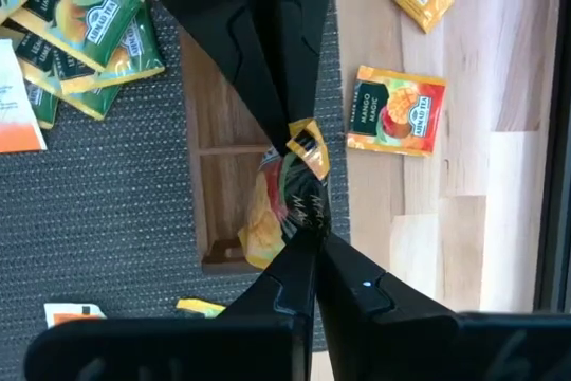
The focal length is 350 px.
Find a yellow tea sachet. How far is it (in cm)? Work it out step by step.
Location: (399, 98)
Edges: (353, 106), (437, 120)
Span in pixels = √((437 - 353)² + (120 - 106)²) = 85 px
Physical span ≈ 7.2 cm
Distance from the camera = focal length · physical span / span in pixels = 350 · 7.2 / 85 = 29.6 cm
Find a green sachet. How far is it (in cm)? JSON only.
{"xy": [81, 25], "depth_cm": 24.7}
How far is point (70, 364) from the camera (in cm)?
3.5
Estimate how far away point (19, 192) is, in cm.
27.9
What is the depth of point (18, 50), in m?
0.253
